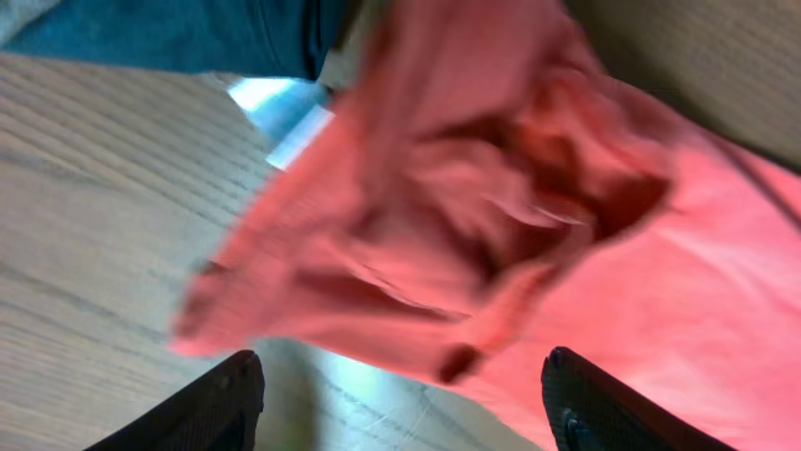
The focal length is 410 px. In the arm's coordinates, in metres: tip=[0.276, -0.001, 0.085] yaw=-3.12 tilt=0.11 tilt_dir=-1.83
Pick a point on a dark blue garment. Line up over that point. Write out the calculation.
Dark blue garment: pixel (265, 38)
Going straight down, the gripper lands at: (395, 231)
Offset right in the image ≈ -0.041 m
Offset up in the image ≈ 0.076 m
Image right, in the arm's axes = (cos(yaw), sin(yaw)) = (cos(-3.12), sin(-3.12)) = (-1.000, -0.022)
Image up, in the arm's axes = (-sin(yaw), cos(yaw)) = (0.022, -1.000)
Move = offset right × image right + offset up × image up = -0.041 × (-1.000, -0.022) + 0.076 × (0.022, -1.000) = (0.043, -0.075) m
New position = tip + move = (0.276, -0.001) + (0.043, -0.075) = (0.319, -0.076) m
Distance to move = √(0.043² + (-0.075)²) = 0.086 m
Lined up already (within 0.02 m)? 0.086 ≥ 0.02, so no
